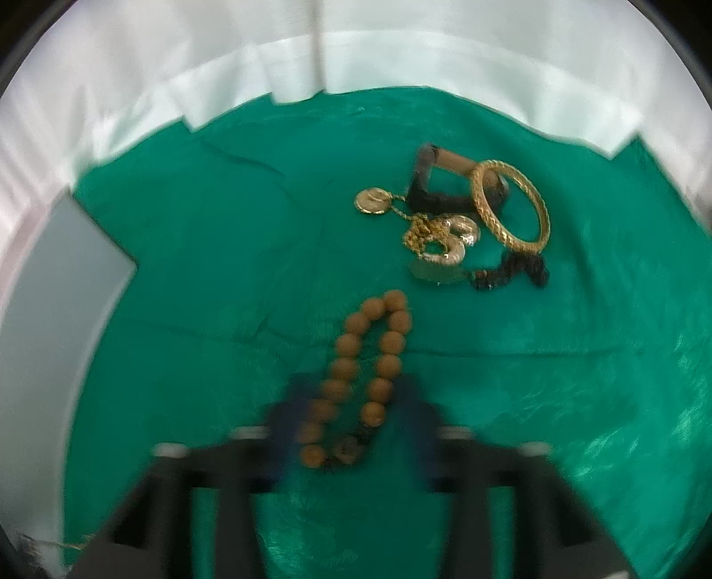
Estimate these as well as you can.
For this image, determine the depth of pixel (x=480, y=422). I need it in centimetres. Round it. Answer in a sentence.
The z-distance from the camera to pixel (x=480, y=422) is 11 centimetres.
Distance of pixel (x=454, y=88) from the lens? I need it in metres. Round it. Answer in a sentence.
The distance between the lens and pixel (x=454, y=88) is 0.24 metres.
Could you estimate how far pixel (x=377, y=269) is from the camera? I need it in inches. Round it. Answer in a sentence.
Seen from the camera, pixel (x=377, y=269) lies at a depth of 6 inches.
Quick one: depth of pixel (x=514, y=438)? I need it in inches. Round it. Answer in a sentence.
The range from the camera to pixel (x=514, y=438) is 4 inches.
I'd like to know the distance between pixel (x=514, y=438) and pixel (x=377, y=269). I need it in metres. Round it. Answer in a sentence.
The straight-line distance between pixel (x=514, y=438) and pixel (x=377, y=269) is 0.11 metres.
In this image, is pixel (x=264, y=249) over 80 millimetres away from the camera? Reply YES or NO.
YES
